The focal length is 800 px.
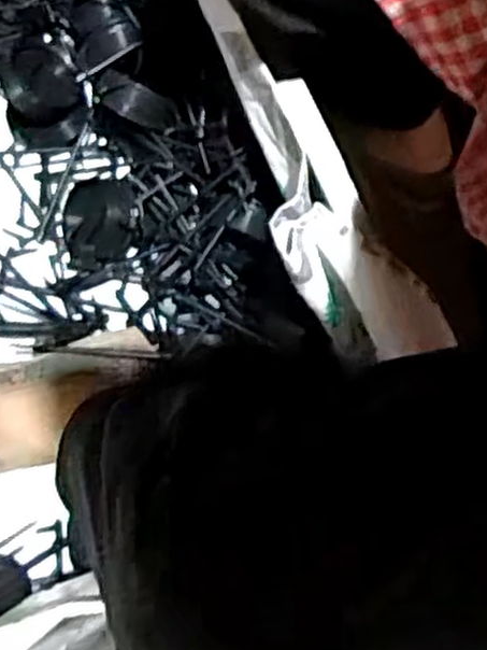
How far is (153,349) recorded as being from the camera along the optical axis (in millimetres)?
659

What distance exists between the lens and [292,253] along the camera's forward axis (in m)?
0.512

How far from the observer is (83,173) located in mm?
685

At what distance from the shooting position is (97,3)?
633 mm

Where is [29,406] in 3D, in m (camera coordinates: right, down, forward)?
(-0.155, 0.053, 0.614)

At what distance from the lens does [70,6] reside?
63.1 centimetres

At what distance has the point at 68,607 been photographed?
1.966 feet

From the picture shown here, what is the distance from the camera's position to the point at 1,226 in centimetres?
67.4

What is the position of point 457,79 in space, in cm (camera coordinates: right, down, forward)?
(11.7, -13.4, 41.7)

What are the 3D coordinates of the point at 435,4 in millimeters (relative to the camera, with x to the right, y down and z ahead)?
(99, -163, 384)

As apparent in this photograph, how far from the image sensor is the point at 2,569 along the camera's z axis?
69.9 cm

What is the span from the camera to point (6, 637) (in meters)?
0.630
